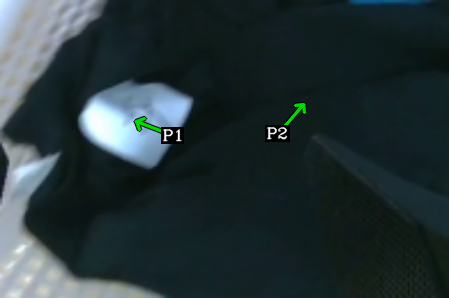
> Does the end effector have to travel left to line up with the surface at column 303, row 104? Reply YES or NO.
NO
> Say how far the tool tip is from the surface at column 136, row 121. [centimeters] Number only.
10.4
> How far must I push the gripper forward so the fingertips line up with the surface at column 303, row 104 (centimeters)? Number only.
5.6
